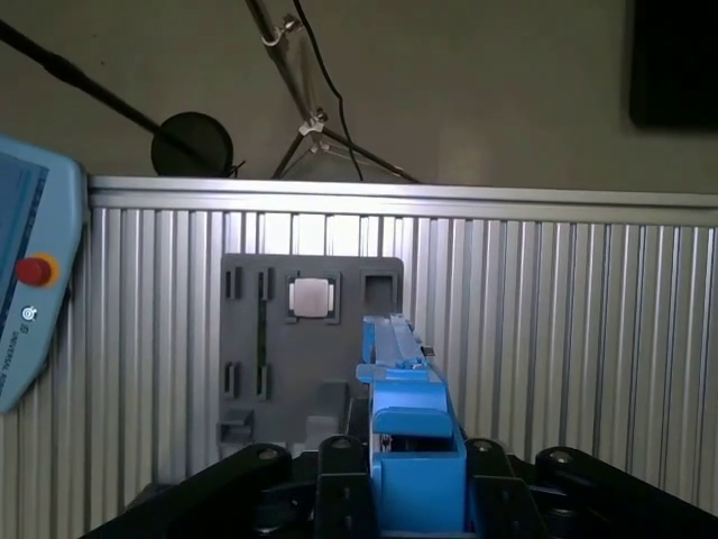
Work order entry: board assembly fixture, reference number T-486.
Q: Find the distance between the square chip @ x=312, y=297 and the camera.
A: 48.7 cm
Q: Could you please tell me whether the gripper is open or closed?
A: The gripper appears to be closed.
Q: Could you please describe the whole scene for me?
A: A gripper with blue fingers and black linkages reaches over a ridged metal table, where a flat grey board-like fixture holds a square silver piece. Part of a light blue control pendant with a red button is at the left. Beyond the table edge, stand legs, a round black base and a cable can be seen on the floor.
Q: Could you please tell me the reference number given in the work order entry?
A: The reference number is T-486.
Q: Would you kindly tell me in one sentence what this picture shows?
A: It shows a view from a robot's gripper looking down at a grey board-like fixture on a ridged metal work surface.
